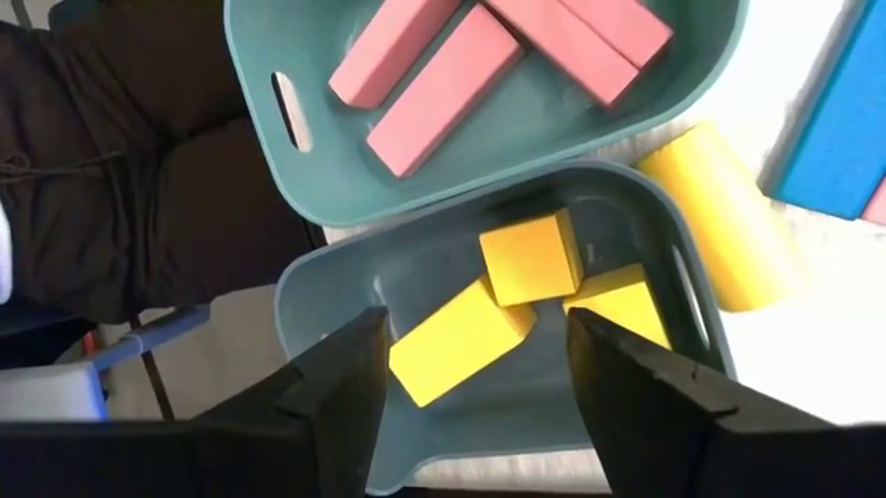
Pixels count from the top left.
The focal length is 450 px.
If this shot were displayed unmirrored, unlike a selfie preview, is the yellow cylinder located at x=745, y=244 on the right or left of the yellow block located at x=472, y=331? right
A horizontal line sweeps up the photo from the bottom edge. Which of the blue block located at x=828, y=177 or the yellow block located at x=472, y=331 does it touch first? the yellow block
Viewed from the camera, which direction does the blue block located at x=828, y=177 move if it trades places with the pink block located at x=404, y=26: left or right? left
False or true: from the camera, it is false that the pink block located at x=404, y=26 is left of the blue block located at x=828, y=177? false
